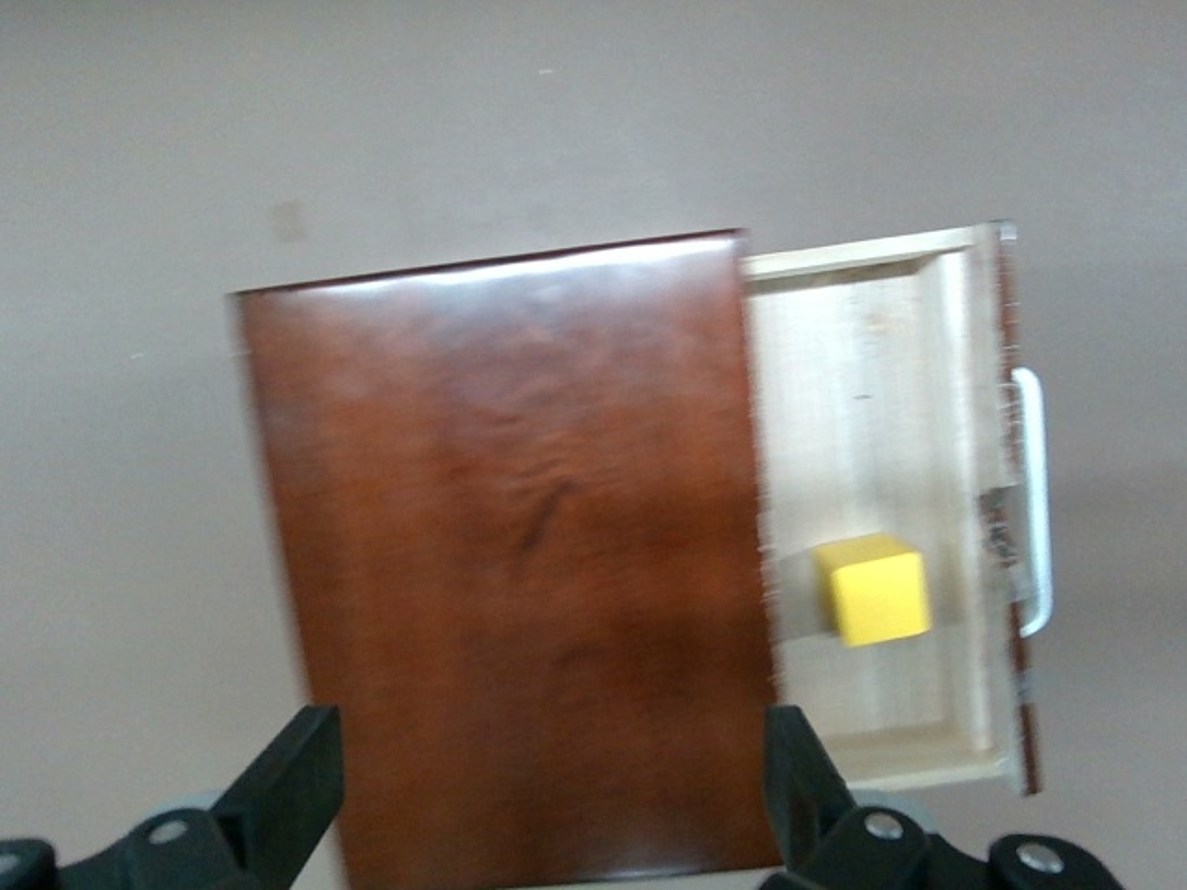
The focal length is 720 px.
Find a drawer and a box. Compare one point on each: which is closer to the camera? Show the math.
Drawer: at (872, 371), depth ≈ 44.7 cm
Box: at (522, 559), depth ≈ 37.3 cm
Depths: 37.3 < 44.7
Answer: box
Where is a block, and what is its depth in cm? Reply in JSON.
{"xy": [872, 586], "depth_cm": 41.6}
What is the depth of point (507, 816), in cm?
39.5
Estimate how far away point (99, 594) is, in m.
0.611
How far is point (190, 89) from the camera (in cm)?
54.7
